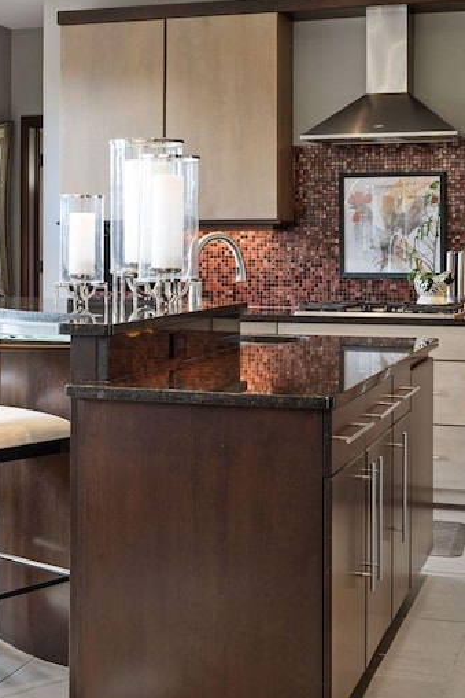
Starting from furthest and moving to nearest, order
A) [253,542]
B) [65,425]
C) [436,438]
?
[436,438]
[65,425]
[253,542]

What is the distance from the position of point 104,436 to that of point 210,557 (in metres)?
0.39

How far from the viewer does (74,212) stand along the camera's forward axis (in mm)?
3937

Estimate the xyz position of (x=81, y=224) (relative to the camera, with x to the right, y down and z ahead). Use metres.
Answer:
(-0.50, -0.41, 3.94)

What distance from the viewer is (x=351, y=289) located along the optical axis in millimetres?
6623

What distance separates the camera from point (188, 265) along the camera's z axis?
12.0 feet

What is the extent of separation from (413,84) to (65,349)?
354 centimetres

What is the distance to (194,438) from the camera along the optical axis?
296 cm

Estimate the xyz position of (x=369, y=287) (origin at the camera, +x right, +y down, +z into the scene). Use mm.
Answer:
(745, -335, 6596)

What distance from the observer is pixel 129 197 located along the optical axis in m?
3.62

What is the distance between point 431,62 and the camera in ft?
20.9

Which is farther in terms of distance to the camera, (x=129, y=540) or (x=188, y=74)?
(x=188, y=74)

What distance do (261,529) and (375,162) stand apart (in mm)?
3942

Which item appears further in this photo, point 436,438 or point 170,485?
point 436,438

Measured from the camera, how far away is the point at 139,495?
302 centimetres

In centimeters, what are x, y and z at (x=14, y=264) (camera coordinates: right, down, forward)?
(-155, -60, 849)

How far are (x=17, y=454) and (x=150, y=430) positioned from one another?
1.74 feet

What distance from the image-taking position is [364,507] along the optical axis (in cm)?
326

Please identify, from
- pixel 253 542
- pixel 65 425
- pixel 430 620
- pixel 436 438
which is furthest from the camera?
pixel 436 438

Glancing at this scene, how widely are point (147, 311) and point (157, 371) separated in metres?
0.25

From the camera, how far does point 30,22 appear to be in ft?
26.7

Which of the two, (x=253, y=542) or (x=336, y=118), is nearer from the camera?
(x=253, y=542)

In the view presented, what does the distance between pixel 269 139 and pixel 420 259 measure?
1038mm
